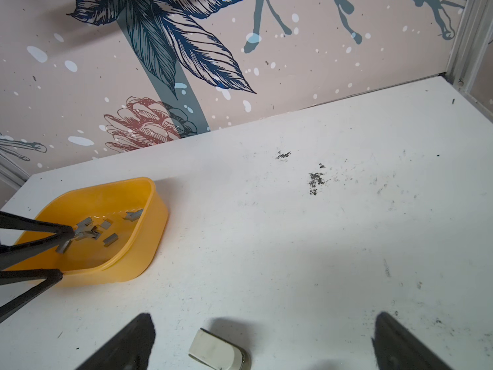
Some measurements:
At what distance from the camera does the white stapler at [220, 355] appear? Answer in a sentence.
It's 217 millimetres away.
Let me know the length of the white stapler at [220, 355]. Tell me briefly.
Approximately 66 millimetres.
distance camera the table at [359, 241]
Tell me briefly.
290 millimetres.
Q: distance between the table at [359, 241] and the white stapler at [220, 355]? Tell me briefly.
Roughly 203 millimetres.
